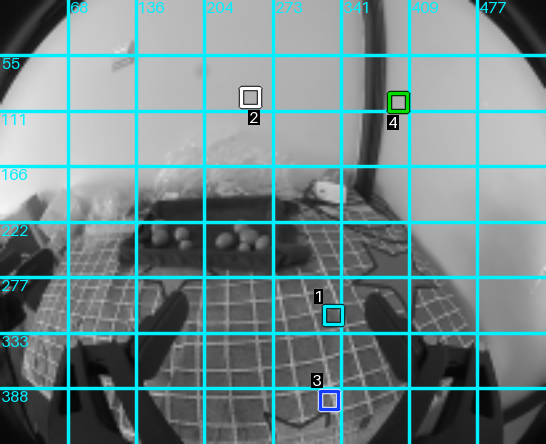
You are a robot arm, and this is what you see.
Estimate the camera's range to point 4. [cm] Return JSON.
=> {"value_cm": 45.3}
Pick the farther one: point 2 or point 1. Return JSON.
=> {"value": "point 2"}
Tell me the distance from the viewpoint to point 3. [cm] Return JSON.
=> {"value_cm": 19.0}
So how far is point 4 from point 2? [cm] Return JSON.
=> {"value_cm": 44.1}
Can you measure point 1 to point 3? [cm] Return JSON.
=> {"value_cm": 12.8}
